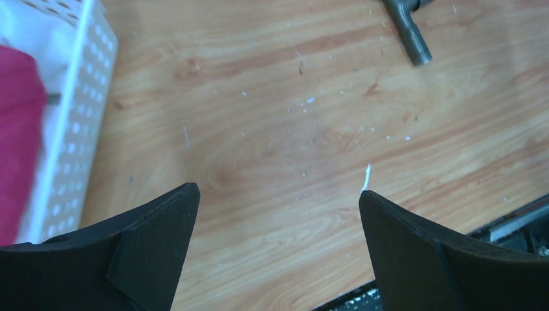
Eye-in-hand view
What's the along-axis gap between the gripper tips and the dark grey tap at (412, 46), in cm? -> 21.6 cm
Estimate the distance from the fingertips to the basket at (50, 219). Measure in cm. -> 16.0 cm
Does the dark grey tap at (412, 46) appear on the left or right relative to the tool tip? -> right
